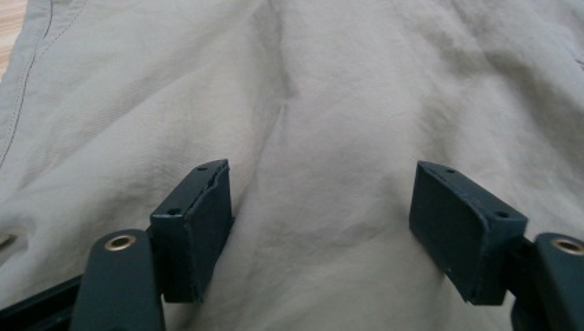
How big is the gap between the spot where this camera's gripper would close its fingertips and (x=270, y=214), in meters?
0.025

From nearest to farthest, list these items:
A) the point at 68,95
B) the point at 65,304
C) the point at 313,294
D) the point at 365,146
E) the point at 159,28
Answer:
the point at 65,304 < the point at 313,294 < the point at 365,146 < the point at 68,95 < the point at 159,28

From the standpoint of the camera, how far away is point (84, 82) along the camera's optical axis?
0.140 meters

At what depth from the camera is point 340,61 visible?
0.460 feet

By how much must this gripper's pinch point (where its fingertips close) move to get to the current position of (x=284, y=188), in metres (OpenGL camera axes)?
(-0.012, 0.000, 0.013)

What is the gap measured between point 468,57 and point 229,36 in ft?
0.393

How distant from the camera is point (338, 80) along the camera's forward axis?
132mm

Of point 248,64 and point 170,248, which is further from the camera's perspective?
point 248,64

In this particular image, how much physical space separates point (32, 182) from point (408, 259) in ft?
0.406

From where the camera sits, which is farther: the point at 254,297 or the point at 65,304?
the point at 254,297

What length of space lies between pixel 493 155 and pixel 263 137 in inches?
3.40

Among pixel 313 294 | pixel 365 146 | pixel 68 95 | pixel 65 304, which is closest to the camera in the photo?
pixel 65 304

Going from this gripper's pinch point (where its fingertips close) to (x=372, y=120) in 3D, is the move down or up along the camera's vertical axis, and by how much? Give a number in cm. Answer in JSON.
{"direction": "up", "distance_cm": 2.5}

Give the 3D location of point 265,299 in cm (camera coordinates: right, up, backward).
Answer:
(-0.8, -3.9, -8.6)

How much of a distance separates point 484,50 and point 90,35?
7.95 inches

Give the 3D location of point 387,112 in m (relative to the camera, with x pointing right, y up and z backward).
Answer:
(0.039, 0.022, -0.123)

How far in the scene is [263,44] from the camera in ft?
0.484

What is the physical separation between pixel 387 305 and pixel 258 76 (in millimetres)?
104

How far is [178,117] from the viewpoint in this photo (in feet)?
0.373

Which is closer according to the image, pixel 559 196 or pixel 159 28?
pixel 559 196

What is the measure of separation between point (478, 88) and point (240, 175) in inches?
4.37

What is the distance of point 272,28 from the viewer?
6.09 inches

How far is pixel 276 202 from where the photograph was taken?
3.89 inches

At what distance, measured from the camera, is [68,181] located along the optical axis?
0.097 meters

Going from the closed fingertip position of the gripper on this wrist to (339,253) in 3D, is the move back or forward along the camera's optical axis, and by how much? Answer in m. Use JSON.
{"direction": "back", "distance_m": 0.021}

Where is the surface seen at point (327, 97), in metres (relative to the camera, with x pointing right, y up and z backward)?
(0.015, 0.029, -0.126)

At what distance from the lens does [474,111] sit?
12.4cm
